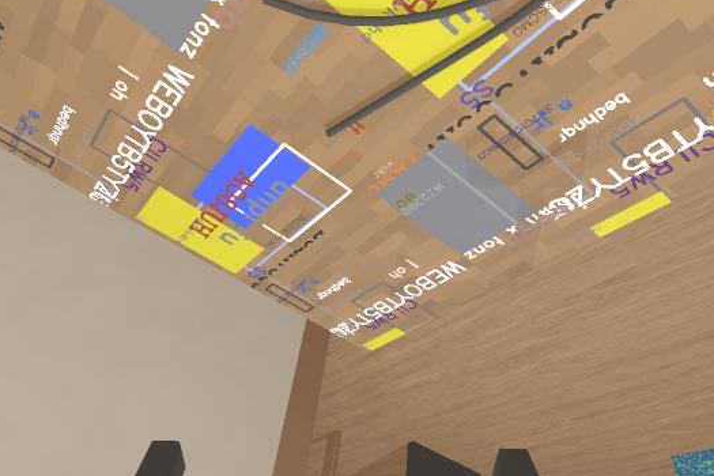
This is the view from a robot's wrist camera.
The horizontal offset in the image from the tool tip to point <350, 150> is 0.005 metres right.
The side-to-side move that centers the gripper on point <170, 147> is 0.144 metres left.
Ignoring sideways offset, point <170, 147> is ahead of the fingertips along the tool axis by 0.334 metres.
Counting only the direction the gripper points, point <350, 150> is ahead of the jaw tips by 0.312 metres.
